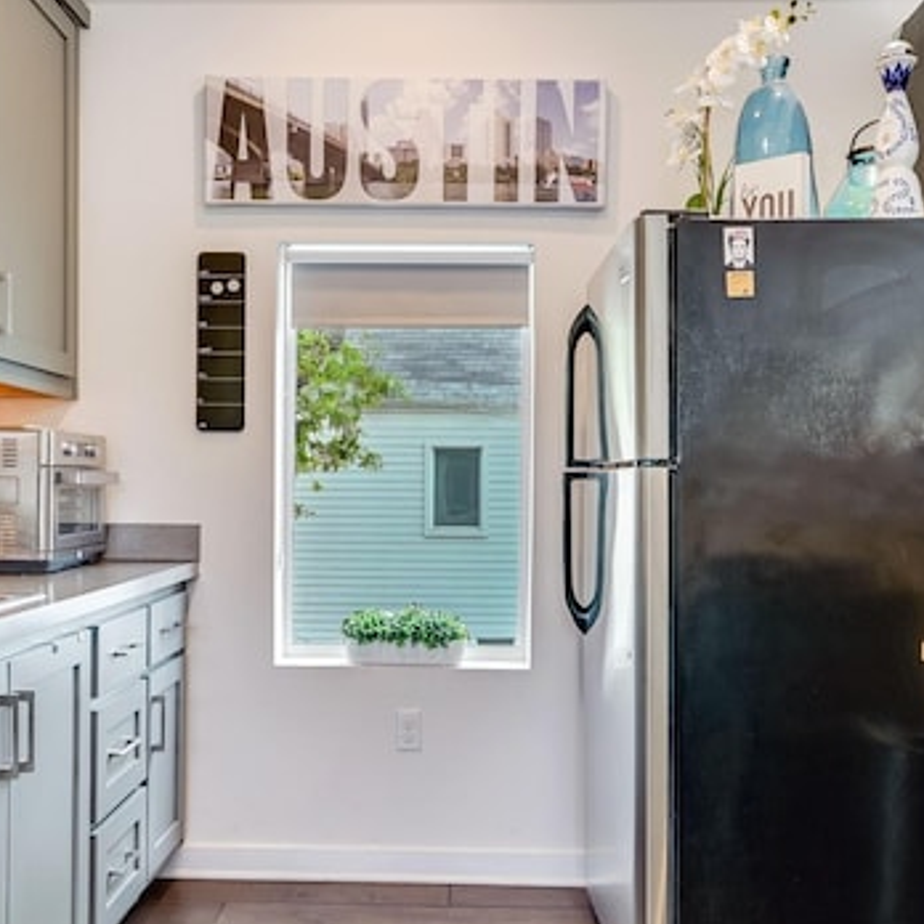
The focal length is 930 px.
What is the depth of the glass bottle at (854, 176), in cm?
201.4
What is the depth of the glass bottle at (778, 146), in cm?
200.2
